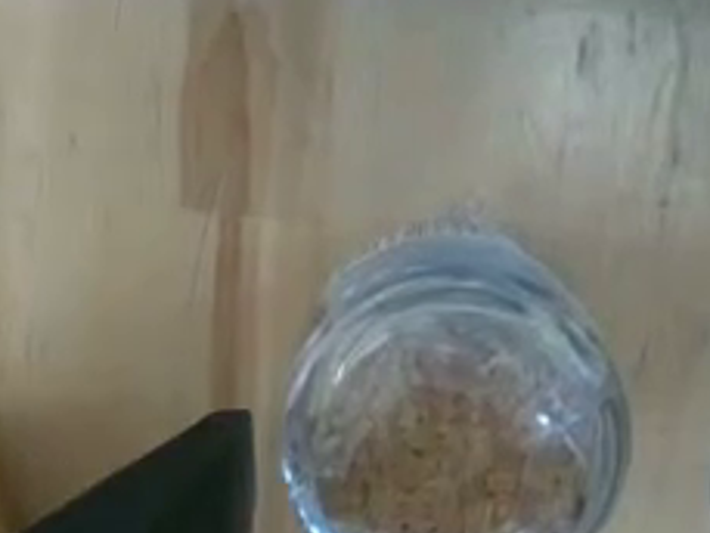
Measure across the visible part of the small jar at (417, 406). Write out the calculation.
Real size ≈ 3.2 cm
Edges: (289, 381), (626, 448)
Size in pixels = √((626 − 289)² + (448 − 381)²) = 344 px
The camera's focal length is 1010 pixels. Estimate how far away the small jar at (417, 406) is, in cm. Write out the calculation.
Distance from the camera = focal length × real size / size in pixels = 1010 × 3.2 / 344 = 9.4 cm
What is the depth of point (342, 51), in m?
0.152
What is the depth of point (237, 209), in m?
0.157
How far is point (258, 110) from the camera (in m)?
0.154
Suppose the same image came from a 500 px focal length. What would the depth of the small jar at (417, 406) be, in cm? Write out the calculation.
Distance from the camera = focal length × real size / size in pixels = 500 × 3.2 / 344 = 4.7 cm
